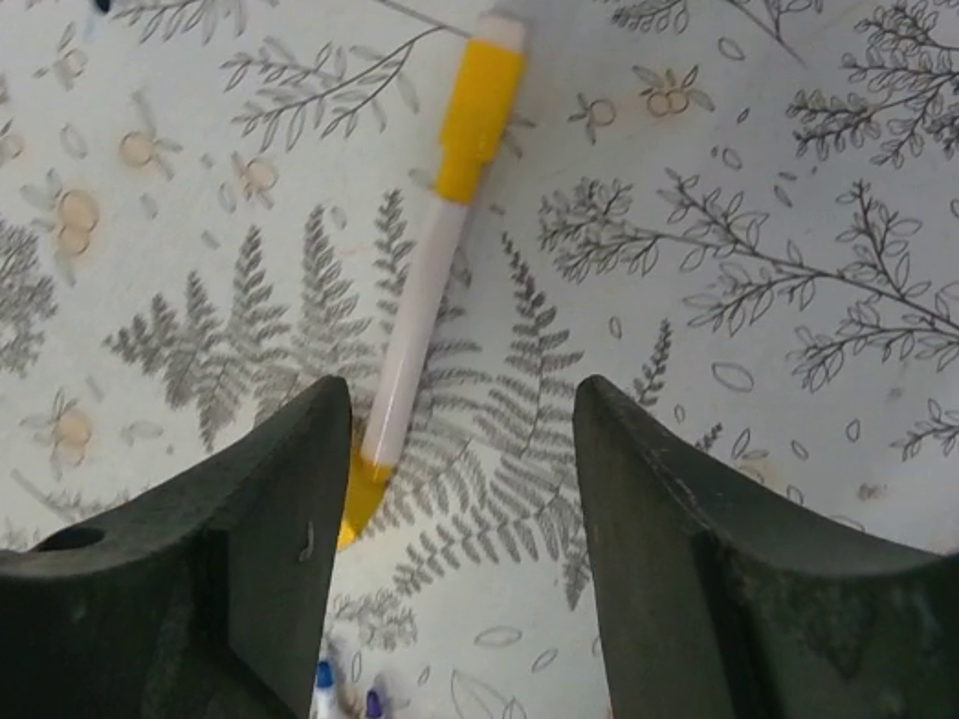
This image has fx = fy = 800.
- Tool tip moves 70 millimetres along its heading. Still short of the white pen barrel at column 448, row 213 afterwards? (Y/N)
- N
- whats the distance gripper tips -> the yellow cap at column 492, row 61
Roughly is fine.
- 3 inches away.
